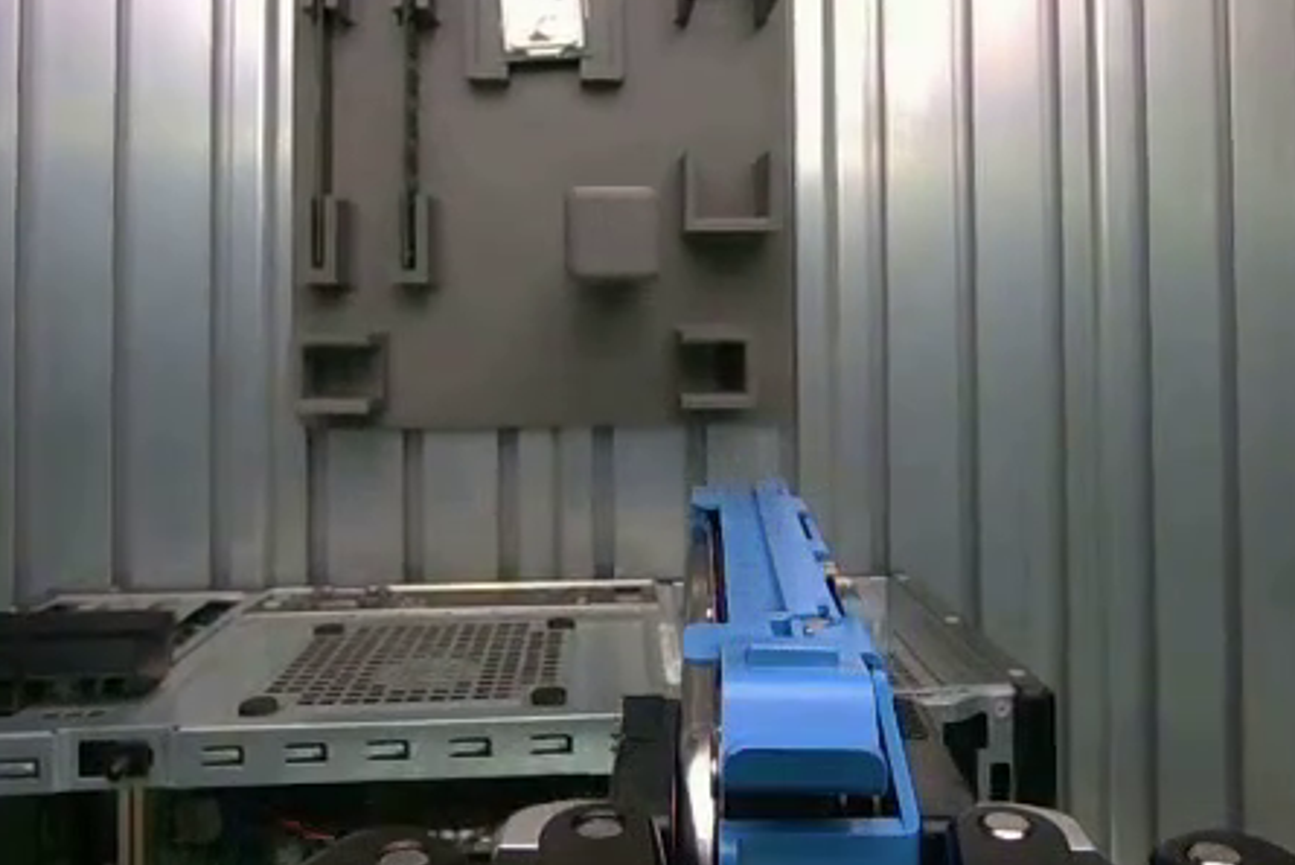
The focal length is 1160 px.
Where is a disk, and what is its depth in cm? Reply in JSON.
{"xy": [758, 607], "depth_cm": 16.6}
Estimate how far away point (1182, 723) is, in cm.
50.7
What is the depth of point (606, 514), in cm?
49.0
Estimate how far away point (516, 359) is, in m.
0.48
